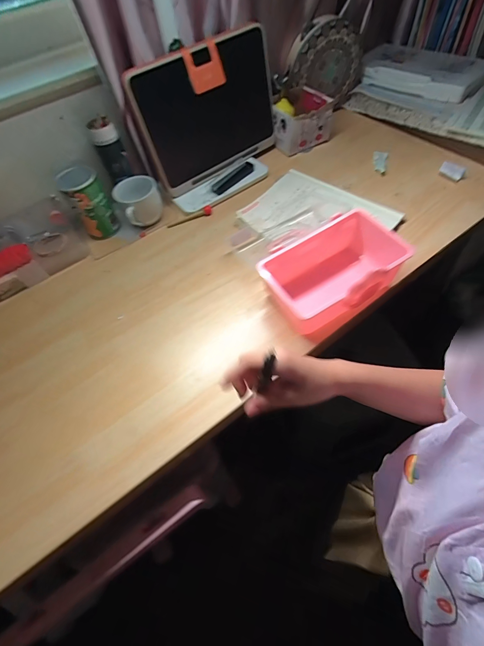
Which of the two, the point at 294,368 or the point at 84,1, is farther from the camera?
the point at 84,1

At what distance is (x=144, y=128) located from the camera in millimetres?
537

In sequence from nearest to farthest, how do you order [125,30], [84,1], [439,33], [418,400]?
[418,400], [84,1], [125,30], [439,33]

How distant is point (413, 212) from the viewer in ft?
1.863

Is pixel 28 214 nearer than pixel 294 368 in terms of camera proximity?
No

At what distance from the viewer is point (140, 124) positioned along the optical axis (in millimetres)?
532

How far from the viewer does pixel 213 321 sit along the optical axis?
0.474 m

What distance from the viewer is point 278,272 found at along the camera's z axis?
1.472 ft

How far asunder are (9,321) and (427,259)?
714 mm

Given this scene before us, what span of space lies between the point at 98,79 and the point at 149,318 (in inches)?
15.22

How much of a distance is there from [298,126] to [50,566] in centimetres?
86.1

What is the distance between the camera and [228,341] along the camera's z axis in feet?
1.482

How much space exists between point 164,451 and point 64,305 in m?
0.317

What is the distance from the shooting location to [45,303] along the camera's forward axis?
1.720 ft

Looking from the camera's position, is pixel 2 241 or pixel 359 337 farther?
pixel 359 337

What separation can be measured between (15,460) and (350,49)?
1.036m

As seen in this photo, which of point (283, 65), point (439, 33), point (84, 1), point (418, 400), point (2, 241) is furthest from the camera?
point (439, 33)

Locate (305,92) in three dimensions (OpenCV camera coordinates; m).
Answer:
(0.145, -0.526, 0.688)

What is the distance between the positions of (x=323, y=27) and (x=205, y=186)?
1.417 ft

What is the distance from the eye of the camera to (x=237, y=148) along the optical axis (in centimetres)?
66.1

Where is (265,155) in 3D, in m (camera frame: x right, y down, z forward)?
(0.054, -0.390, 0.703)

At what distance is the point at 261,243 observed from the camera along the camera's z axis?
539 mm

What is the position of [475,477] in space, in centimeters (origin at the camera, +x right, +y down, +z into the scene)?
(15.6, 10.4, 20.2)
